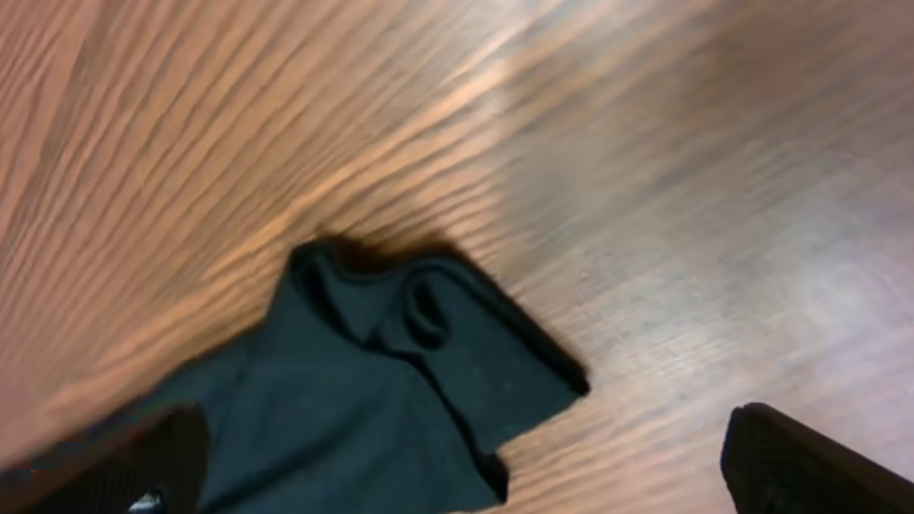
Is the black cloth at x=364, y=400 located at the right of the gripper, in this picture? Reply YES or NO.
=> NO
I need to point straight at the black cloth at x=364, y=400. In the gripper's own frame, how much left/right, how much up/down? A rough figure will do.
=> left 0.05 meters, down 0.13 meters
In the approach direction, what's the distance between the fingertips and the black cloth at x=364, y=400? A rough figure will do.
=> 0.15 meters
